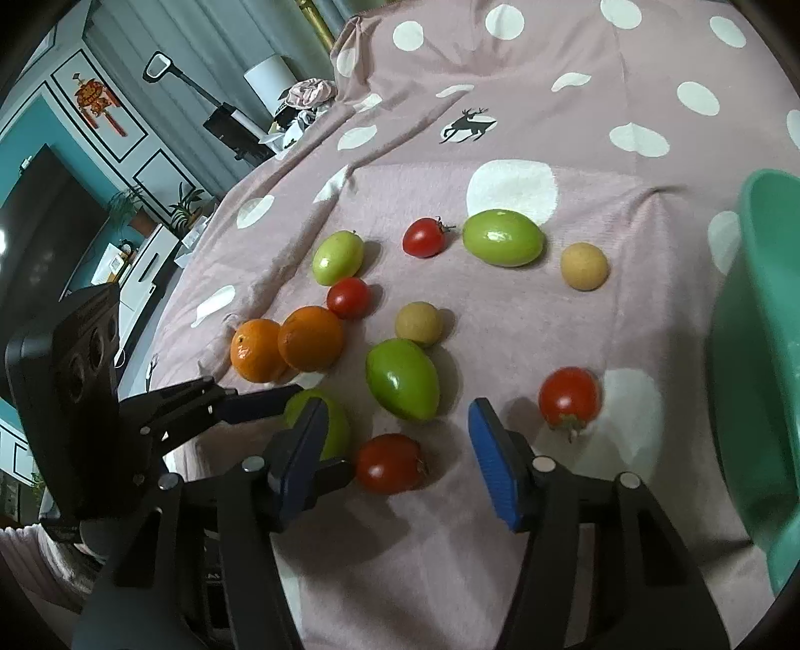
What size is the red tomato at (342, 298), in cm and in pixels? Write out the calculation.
Physical span ≈ 3.0 cm
Opposite edges: (326, 298), (370, 298)
Span in the image = 370 - 326 = 44 px
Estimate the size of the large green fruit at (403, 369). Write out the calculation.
Physical span ≈ 3.9 cm
Opposite edges: (403, 339), (403, 418)
Span in the image = 418 - 339 = 79 px
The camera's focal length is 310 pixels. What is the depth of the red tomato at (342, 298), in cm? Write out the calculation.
Depth = focal length × physical span / span in the image = 310 × 3.0 / 44 = 21.1 cm
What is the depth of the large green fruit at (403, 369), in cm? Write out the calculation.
Depth = focal length × physical span / span in the image = 310 × 3.9 / 79 = 15.3 cm
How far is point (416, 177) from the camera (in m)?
0.239
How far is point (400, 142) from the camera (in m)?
0.318
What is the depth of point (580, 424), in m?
0.108
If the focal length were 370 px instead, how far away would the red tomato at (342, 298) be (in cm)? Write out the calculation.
Depth = focal length × physical span / span in the image = 370 × 3.0 / 44 = 25.2 cm
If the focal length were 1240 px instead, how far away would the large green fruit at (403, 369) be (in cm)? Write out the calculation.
Depth = focal length × physical span / span in the image = 1240 × 3.9 / 79 = 61.2 cm
